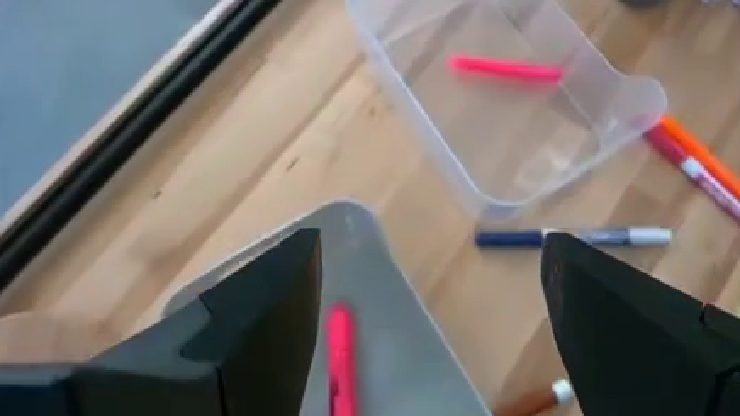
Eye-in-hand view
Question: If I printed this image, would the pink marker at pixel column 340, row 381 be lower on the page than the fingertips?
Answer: Yes.

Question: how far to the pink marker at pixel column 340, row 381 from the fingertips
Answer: Around 26.7 cm, I'd say.

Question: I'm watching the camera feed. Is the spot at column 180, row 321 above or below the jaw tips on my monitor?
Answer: The spot at column 180, row 321 appears below the jaw tips in the image.

